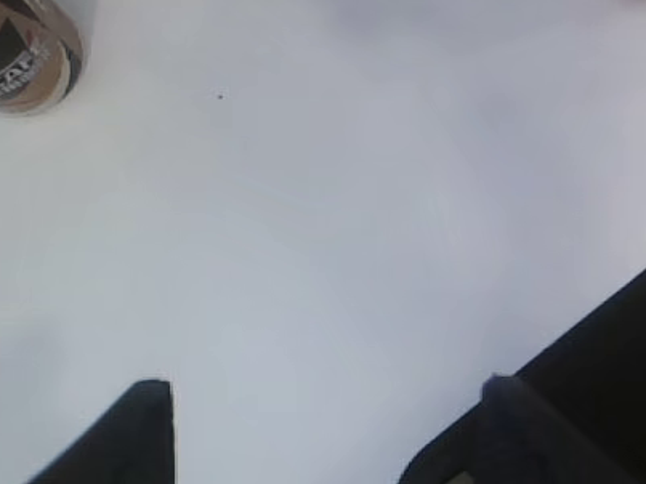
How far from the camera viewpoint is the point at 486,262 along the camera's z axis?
0.384 m

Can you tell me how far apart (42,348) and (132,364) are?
44 mm

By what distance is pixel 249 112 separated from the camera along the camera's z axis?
387mm

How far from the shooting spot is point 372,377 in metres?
0.381

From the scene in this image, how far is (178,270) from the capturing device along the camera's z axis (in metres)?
0.383

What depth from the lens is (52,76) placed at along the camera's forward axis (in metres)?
0.352

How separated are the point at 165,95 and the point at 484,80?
157 mm

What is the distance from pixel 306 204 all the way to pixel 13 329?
0.154 m

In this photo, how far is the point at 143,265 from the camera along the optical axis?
15.08 inches

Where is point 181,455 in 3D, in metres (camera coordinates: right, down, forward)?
(-0.067, 0.102, 0.378)

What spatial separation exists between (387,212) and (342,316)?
0.055 meters

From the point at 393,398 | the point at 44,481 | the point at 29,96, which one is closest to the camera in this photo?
the point at 44,481

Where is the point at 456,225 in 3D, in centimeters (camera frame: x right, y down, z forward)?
(6.5, -0.8, 38.5)

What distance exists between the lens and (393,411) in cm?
38.0

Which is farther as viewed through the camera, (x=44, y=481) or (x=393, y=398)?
(x=393, y=398)

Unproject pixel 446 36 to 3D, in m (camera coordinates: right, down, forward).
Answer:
(0.061, -0.102, 0.390)

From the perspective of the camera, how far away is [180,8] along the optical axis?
0.390 meters

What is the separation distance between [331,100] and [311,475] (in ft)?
0.595

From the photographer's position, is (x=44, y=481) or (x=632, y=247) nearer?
(x=44, y=481)

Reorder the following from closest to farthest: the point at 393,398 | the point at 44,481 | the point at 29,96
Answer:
1. the point at 44,481
2. the point at 29,96
3. the point at 393,398

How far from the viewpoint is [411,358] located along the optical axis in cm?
38.1

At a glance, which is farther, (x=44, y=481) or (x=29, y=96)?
(x=29, y=96)

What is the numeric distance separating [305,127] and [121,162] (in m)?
0.092
